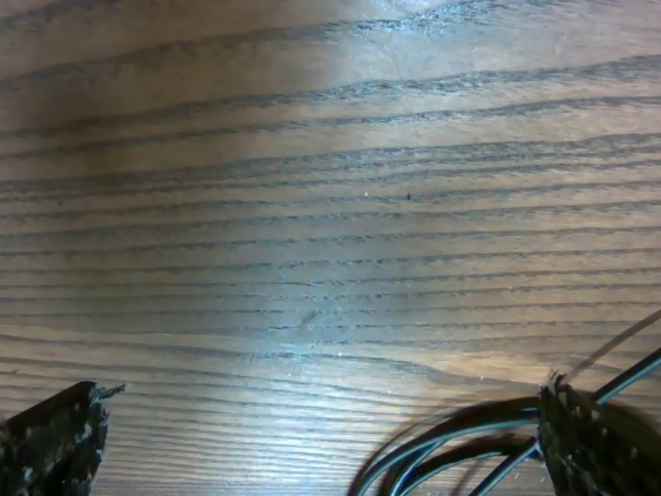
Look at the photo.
1. How far off is the spot at pixel 25,160 from whoever took this picture (inches)? Round it.
5 inches
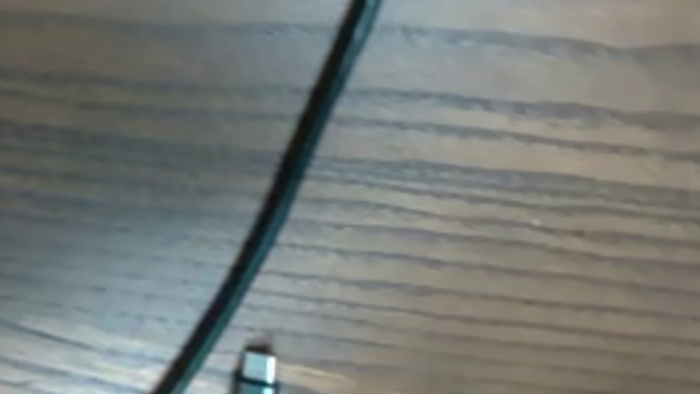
2. How far off is the spot at pixel 151,191 from whoever took this picture (inches)? Round it.
8 inches
